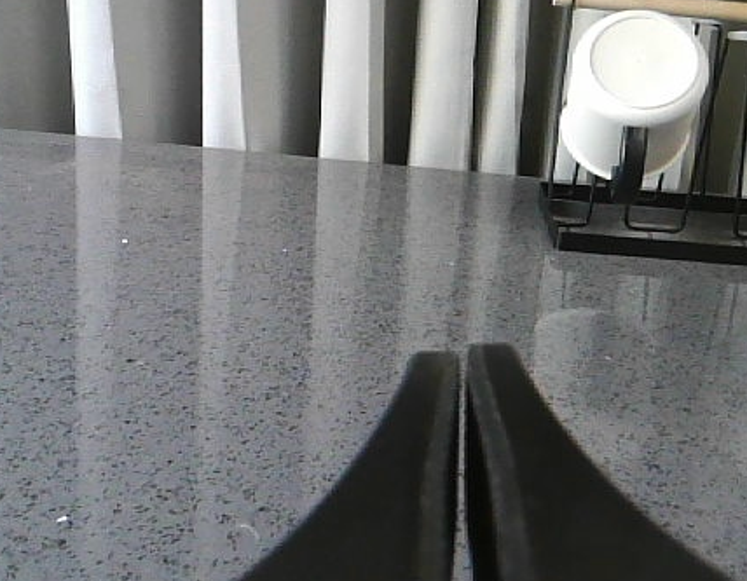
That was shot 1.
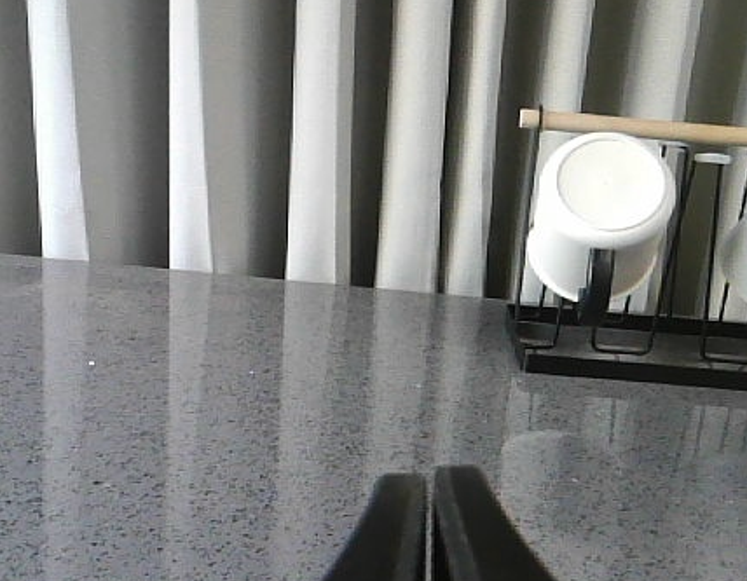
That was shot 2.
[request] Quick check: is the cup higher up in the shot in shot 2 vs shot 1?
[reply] no
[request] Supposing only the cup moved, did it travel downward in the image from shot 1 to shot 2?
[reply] yes
